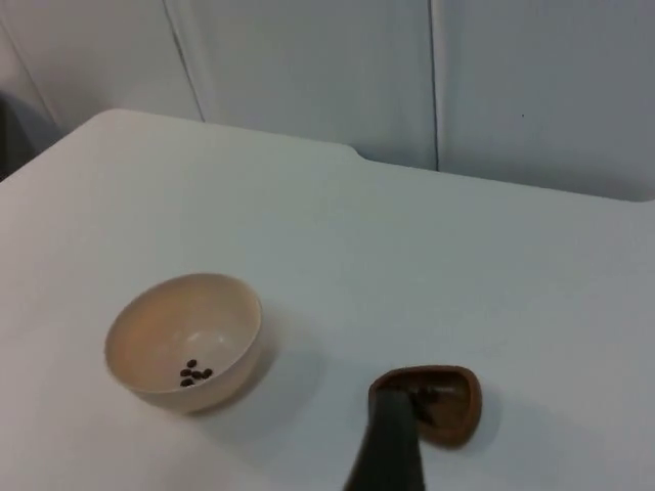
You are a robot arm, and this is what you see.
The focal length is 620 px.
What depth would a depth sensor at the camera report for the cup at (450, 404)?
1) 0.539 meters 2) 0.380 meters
1) 0.539 meters
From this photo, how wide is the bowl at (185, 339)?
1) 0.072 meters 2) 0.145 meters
2) 0.145 meters
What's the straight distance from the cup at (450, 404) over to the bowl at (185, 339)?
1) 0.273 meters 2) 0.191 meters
1) 0.273 meters
